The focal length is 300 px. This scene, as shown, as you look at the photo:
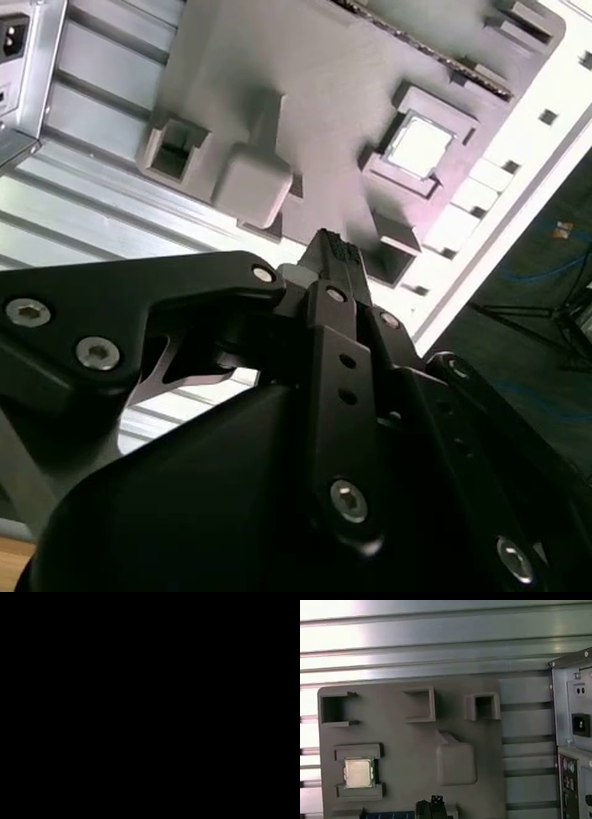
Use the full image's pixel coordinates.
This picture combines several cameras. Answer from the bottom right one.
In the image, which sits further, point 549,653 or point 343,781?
point 549,653

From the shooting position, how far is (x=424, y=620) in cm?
36.8

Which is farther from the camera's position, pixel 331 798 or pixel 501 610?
pixel 501 610

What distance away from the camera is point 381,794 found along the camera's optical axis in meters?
0.348

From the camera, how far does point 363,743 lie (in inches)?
14.00

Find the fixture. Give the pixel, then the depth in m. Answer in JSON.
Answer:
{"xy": [413, 760], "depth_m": 0.362}

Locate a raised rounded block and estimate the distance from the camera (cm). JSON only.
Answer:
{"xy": [457, 760], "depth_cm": 22.6}

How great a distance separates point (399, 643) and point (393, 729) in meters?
0.106

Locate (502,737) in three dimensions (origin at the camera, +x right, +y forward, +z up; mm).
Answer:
(68, 377, -34)

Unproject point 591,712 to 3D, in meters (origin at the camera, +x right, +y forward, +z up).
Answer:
(0.145, 0.320, -0.002)

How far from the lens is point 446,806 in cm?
36.1

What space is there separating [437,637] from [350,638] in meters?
0.108

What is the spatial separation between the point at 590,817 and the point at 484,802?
0.365 ft

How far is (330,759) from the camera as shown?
0.353 meters

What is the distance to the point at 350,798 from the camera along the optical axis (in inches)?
13.58

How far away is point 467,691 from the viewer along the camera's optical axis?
0.368 meters

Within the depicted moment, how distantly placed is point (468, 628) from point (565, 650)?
121mm

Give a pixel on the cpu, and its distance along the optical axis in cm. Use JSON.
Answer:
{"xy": [359, 772], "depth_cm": 34.4}

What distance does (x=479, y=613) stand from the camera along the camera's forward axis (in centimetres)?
37.4
